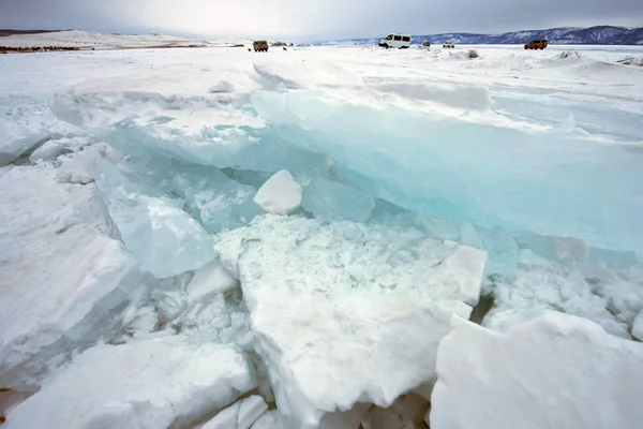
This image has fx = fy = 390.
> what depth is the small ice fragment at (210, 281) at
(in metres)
The small ice fragment at (210, 281) is at a depth of 2.35 m.
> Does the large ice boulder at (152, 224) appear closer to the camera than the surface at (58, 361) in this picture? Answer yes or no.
no
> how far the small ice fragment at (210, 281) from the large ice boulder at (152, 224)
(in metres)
The direct distance between the small ice fragment at (210, 281) and the large ice boulder at (152, 224) works out to 0.53 m.
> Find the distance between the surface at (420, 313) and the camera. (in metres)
The distance from the camera to the surface at (420, 313) is 1.77 m.
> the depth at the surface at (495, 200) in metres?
The distance between the lens and the surface at (495, 200) is 2.10 m.
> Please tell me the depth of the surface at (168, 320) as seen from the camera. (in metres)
The camera is separated from the surface at (168, 320) by 2.22 m.
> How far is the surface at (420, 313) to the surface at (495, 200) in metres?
As the crow flies, the surface at (420, 313) to the surface at (495, 200) is 0.79 m.
